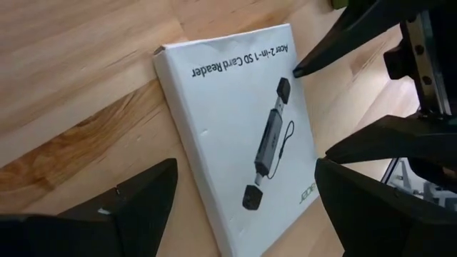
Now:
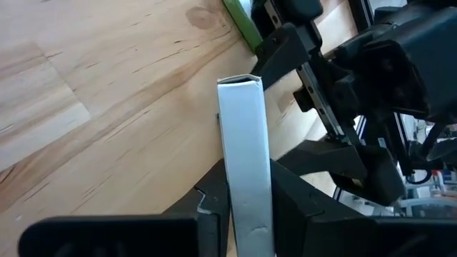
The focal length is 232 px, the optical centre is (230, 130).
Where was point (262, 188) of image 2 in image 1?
moved
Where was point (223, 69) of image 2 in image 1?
[308, 21]
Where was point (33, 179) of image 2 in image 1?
[149, 106]
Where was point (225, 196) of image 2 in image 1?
on the gripper
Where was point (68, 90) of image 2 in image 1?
[177, 23]
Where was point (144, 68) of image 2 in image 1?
[240, 10]
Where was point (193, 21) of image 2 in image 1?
out of view
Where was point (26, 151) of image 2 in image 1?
[144, 79]
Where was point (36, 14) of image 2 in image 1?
out of view
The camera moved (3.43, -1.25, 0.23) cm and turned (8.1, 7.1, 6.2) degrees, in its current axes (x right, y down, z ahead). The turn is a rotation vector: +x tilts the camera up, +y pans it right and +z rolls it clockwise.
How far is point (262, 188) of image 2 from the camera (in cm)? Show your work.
Match in image 1: it moved, so can't triangulate
Depth ≈ 7.9 cm
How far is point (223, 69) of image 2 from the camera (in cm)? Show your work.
Match in image 1: (308, 21)
Lens distortion: small
With the camera's turn undone = (308, 21) rotated by (-8.1, -7.1, -6.2) degrees = (264, 56)
Disparity in x = 264 - 223 = 41 px
Pixels from centre = 264 - 230 = 34 px
Depth = (focal length * move right - pixels from centre * move ahead) / disparity = (232 * 3.43 - 34 * 0.23) / 41 = (795.76 - 7.82) / 41 = 787.94 / 41 = 19.2 cm
